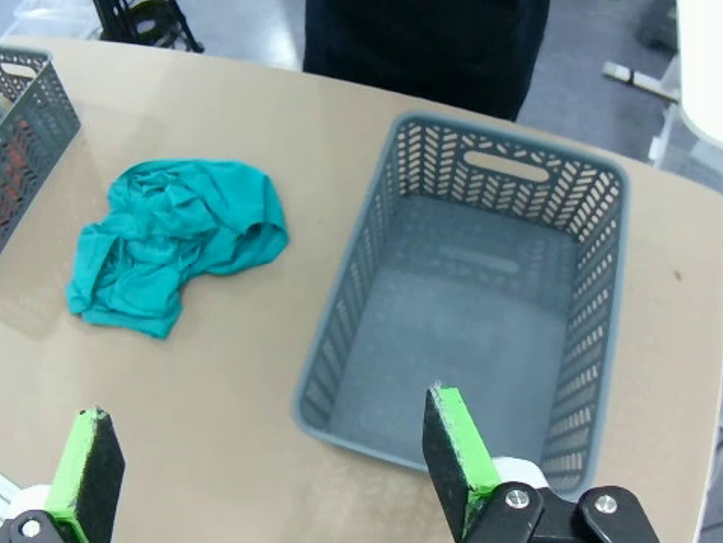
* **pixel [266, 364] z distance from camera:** 52 cm
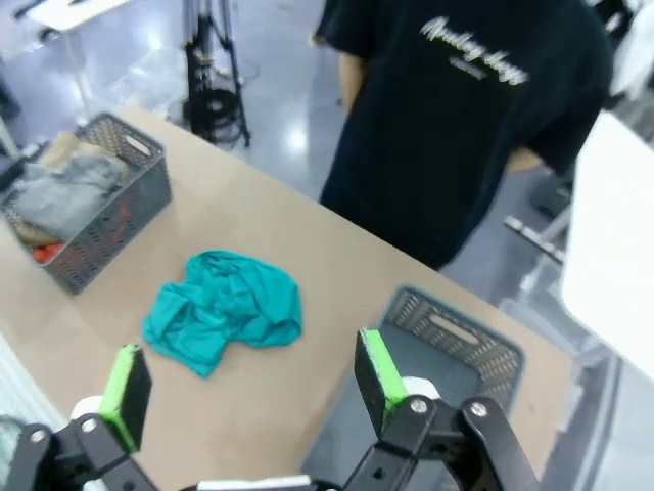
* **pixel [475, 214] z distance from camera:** 65 cm
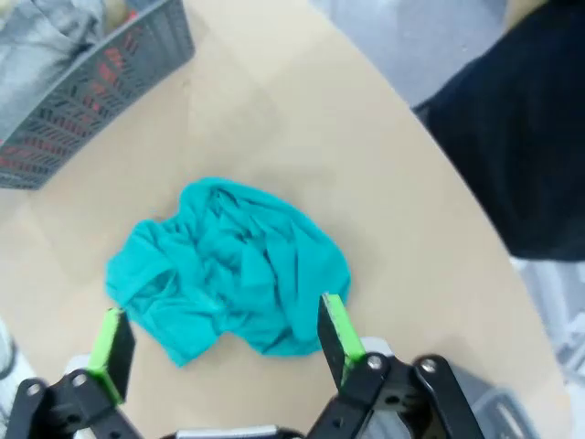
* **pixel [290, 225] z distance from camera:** 31 cm
